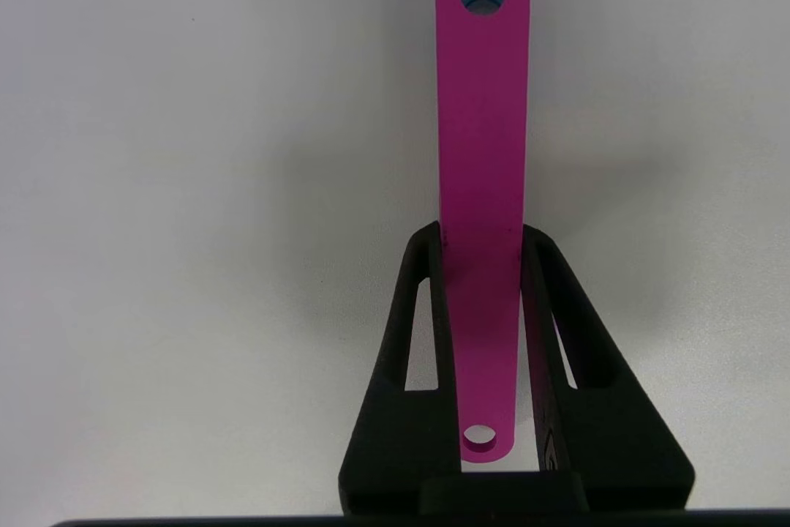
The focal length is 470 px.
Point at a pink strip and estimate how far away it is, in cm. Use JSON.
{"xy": [483, 41], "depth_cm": 9.4}
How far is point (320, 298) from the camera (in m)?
0.136
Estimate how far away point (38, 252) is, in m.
0.142
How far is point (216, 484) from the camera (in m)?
0.164
